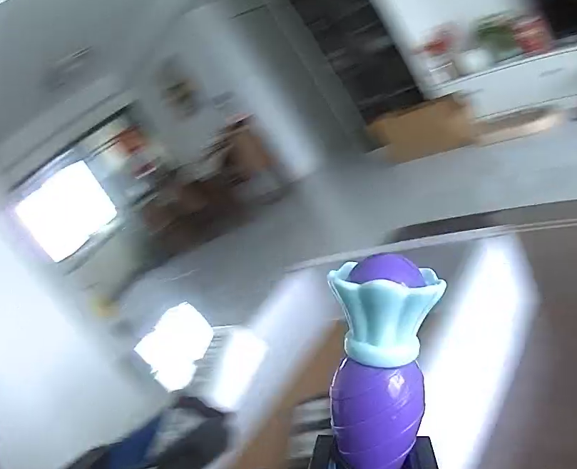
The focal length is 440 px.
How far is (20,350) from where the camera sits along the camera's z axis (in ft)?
6.707

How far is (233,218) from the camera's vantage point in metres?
4.877

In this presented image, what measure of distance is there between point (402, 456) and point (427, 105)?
10.332 ft

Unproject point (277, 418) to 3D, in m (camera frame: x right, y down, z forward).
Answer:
(-0.019, 0.236, 0.539)

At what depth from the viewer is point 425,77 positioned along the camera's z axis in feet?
10.438

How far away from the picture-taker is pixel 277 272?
9.621ft

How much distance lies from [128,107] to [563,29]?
15.309ft

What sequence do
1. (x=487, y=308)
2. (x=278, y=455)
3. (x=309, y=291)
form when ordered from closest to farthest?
(x=487, y=308) → (x=278, y=455) → (x=309, y=291)

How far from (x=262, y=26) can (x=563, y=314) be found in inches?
162.64

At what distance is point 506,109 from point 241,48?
2507 mm

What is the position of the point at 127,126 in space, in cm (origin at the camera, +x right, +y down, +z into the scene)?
(-199.6, -139.3, 510.7)

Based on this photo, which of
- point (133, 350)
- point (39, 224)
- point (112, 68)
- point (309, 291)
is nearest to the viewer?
point (309, 291)

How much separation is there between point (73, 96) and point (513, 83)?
4.583m

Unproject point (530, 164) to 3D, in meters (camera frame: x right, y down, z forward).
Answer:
(1.253, -0.432, 2.096)

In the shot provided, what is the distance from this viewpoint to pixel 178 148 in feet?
16.910

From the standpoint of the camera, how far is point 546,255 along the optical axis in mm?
504

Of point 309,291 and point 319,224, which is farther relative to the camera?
point 319,224

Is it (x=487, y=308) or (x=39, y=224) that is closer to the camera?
(x=487, y=308)

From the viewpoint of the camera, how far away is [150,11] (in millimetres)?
4139

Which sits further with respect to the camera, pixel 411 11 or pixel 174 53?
pixel 174 53

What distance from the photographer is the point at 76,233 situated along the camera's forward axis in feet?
14.773

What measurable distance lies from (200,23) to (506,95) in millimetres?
2915

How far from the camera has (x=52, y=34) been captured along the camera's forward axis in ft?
11.536
